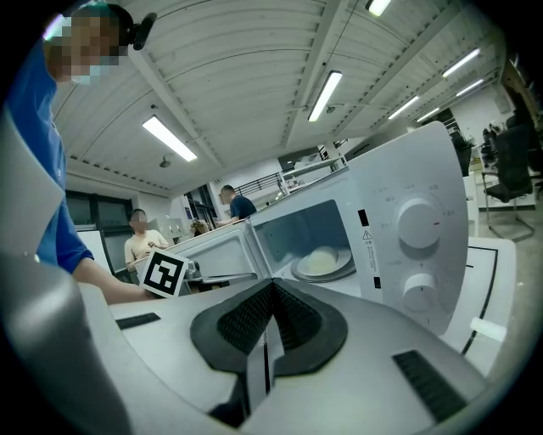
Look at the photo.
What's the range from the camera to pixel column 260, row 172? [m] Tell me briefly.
I'd estimate 4.20 meters.
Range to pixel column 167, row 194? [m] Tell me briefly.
I'd say 3.15 meters.
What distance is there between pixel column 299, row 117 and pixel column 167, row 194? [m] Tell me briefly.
Approximately 4.11 meters.
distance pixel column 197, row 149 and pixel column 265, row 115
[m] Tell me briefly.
I get 1.55 meters.
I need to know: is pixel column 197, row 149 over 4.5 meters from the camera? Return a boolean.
False
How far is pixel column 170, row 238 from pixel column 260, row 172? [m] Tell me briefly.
Roughly 3.26 meters.
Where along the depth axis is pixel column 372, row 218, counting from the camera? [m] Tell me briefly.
I'd say 0.11 meters.
